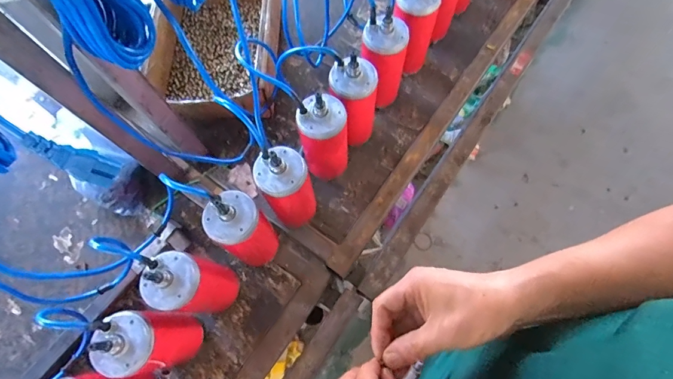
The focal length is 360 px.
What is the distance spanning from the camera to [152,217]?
637 millimetres

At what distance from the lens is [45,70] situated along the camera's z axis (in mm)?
388

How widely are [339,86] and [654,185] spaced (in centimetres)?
158.3

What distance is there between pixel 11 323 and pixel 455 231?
1334 millimetres

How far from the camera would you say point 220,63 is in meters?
0.757

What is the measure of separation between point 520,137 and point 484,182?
25.9 cm

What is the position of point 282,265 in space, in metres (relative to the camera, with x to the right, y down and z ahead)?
(-0.095, 0.132, 0.628)

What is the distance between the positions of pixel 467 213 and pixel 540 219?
284 mm

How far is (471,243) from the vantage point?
1.434 m

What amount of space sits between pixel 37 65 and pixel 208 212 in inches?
9.48

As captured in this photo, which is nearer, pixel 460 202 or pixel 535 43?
pixel 535 43

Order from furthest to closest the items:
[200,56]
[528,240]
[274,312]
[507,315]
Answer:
1. [528,240]
2. [200,56]
3. [274,312]
4. [507,315]

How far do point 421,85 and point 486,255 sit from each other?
92.5 cm

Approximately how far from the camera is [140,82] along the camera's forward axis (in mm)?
471

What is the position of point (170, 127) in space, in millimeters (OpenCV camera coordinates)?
(-256, -96, 554)

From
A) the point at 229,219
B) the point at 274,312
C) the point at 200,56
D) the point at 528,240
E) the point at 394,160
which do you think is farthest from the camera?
the point at 528,240

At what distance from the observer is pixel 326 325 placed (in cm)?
57.1

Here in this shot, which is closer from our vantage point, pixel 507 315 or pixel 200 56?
pixel 507 315

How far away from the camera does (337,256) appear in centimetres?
63.2

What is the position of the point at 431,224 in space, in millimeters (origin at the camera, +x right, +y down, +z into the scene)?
(386, 142, 1453)

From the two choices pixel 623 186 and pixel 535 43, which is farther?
pixel 623 186

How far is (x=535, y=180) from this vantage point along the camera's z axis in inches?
58.92

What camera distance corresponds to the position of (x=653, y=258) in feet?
1.048
